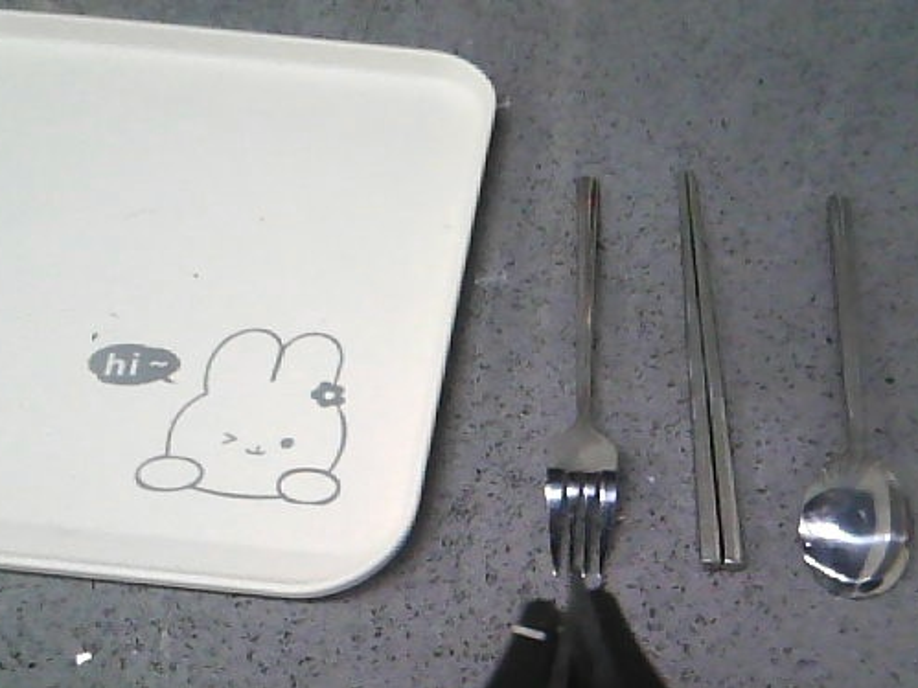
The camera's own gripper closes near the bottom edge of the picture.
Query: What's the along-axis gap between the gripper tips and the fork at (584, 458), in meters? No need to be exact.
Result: about 0.19 m
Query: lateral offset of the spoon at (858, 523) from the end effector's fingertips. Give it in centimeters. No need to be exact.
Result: 10 cm to the right
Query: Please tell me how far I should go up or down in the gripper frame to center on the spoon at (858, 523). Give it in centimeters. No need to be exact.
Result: 7 cm down
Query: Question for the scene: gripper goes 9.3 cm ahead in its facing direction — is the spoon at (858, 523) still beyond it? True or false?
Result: true
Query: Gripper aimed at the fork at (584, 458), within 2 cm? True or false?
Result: false
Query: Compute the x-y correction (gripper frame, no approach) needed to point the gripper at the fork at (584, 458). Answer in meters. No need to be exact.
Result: 0.01 m to the right, then 0.05 m down
